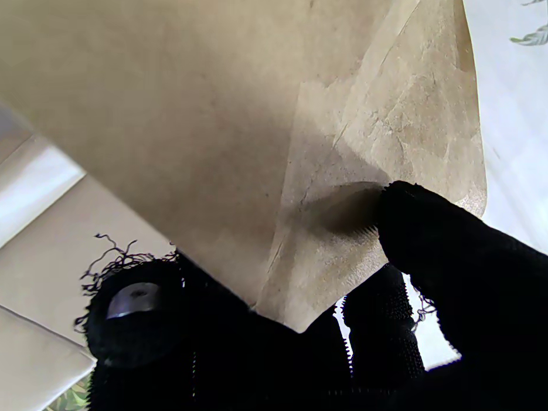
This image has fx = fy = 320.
Estimate the extra distance from the camera to the surface at (363, 183) compared with the surface at (170, 117). Use a full sentence.
The depth offset of the surface at (363, 183) relative to the surface at (170, 117) is 3.3 cm.
Estimate the extra distance from the camera to the surface at (314, 131) compared with the surface at (137, 129). Use a full sentence.
The depth offset of the surface at (314, 131) relative to the surface at (137, 129) is 2.2 cm.
Report the depth value at the creased envelope seen at (230, 114). Use a full sentence.
In camera coordinates, the creased envelope seen at (230, 114) has a depth of 7.4 cm.
